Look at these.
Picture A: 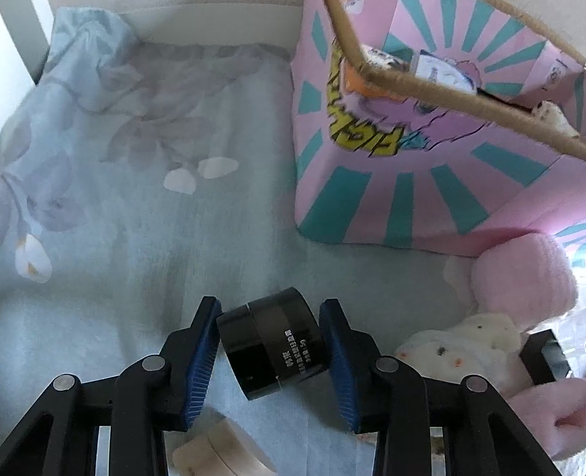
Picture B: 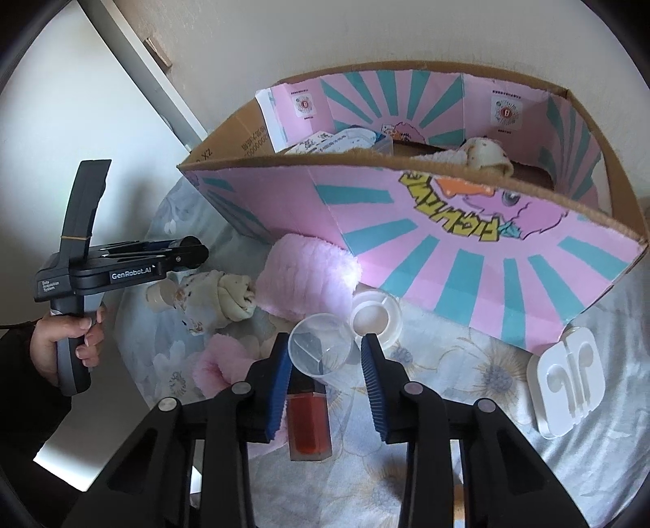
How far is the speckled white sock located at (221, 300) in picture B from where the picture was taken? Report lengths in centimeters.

That's 17.3 cm.

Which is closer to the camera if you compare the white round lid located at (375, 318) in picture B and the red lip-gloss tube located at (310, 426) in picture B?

the red lip-gloss tube

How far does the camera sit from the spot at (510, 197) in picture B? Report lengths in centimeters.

It's 6.3 cm away.

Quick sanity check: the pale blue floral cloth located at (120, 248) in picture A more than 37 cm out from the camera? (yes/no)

no

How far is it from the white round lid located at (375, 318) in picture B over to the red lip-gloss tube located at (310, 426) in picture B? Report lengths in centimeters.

Best guess: 8.0 cm.

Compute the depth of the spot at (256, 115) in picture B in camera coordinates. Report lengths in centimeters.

It's 23.0 cm away.

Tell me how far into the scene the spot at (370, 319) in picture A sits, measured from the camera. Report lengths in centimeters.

15.6 cm or so.

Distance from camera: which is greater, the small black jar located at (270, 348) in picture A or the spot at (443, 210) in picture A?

Looks like the spot at (443, 210) in picture A.

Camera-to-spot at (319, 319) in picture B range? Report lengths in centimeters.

13.6 cm.

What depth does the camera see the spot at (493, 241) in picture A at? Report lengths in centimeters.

Estimated at 15.7 cm.

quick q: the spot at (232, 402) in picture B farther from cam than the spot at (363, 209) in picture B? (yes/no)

no

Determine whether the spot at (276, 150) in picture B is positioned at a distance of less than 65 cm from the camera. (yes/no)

yes

